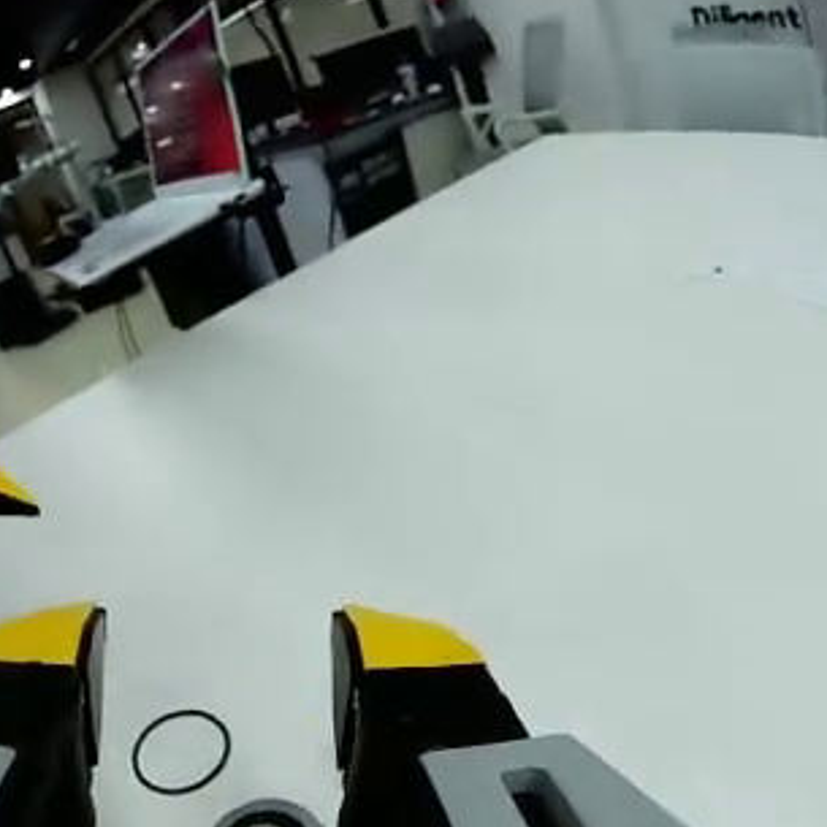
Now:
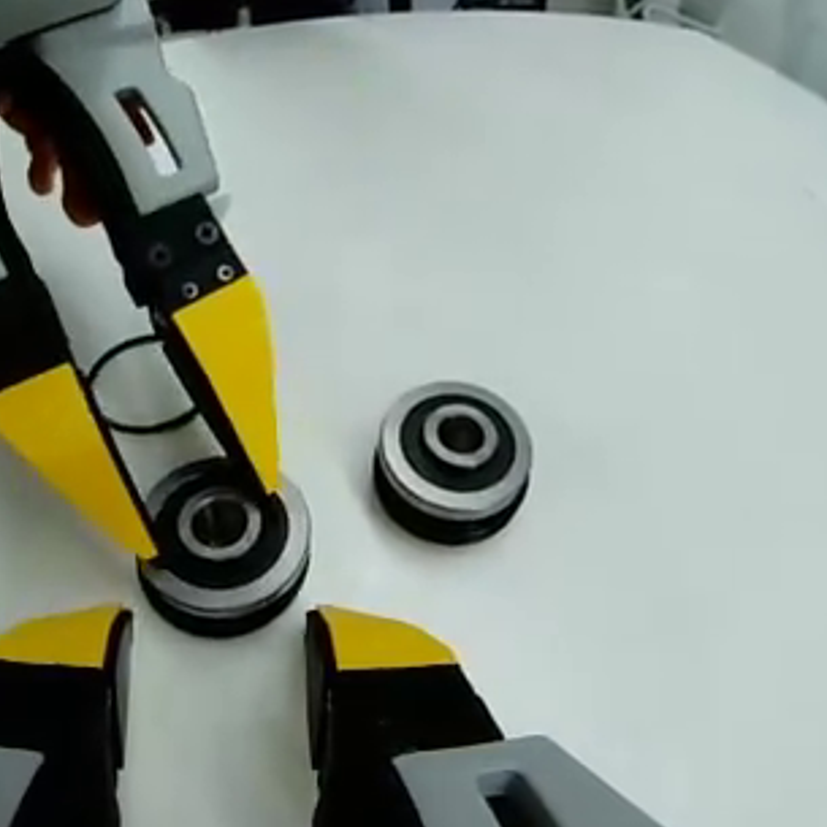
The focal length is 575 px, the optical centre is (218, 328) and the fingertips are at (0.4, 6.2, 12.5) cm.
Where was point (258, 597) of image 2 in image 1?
out of view
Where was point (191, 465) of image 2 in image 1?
[236, 810]
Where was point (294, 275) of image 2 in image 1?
[279, 587]
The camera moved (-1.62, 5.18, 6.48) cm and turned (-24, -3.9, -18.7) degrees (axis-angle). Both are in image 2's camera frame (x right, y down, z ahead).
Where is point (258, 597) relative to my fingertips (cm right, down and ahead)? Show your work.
Same point in image 1: out of view, so can't triangulate
Depth ≈ 11.4 cm
Right of the camera ≈ 0.9 cm
Down from the camera ≈ 5.8 cm
From the fingertips = (right, down, depth) - fingertips = (0.9, 5.8, 11.4) - (0.4, 6.2, 12.5) = (0.5, -0.4, -1.1) cm
If I closed now, would that point be between the fingertips? yes
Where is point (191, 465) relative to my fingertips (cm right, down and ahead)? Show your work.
Same point in image 1: (236, 810)
Lens distortion: too large to triangulate
Depth ≈ 14.1 cm
Right of the camera = (x - centre x) * depth / focal length = (191 - 218) * 14.1 / 575 = -0.7 cm
Down from the camera = (y - centre y) * depth / focal length = (465 - 328) * 14.1 / 575 = 3.4 cm
From the fingertips = (right, down, depth) - fingertips = (-0.7, 3.4, 14.1) - (0.4, 6.2, 12.5) = (-1.1, -2.8, 1.6) cm
If I closed now, would that point be between the fingertips? no
